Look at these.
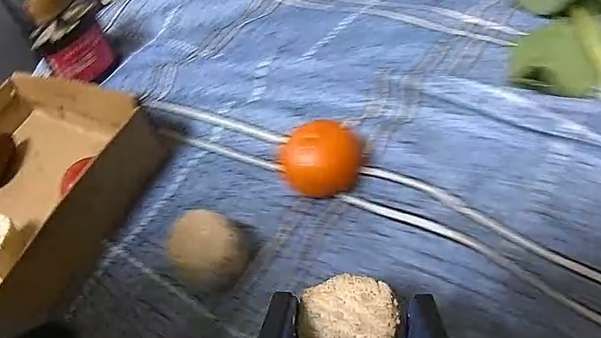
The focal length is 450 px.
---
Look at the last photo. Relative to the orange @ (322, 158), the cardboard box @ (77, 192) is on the left in the image.
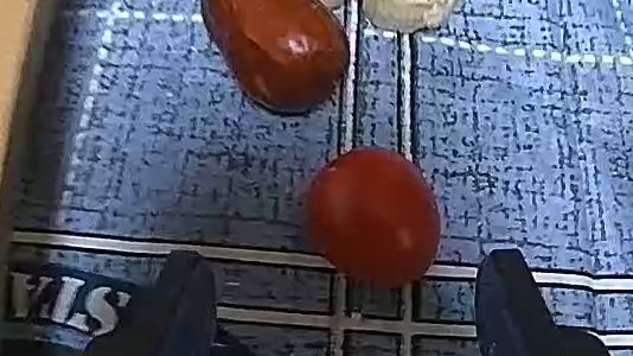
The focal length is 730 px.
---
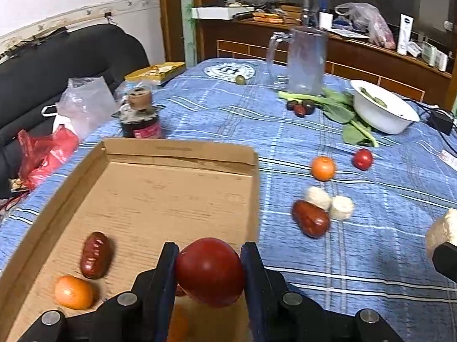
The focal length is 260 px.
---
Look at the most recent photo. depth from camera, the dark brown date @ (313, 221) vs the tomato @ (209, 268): farther
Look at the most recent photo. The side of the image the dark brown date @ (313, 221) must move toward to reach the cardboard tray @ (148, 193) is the left.
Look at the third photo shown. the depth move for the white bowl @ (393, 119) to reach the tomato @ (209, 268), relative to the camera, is closer
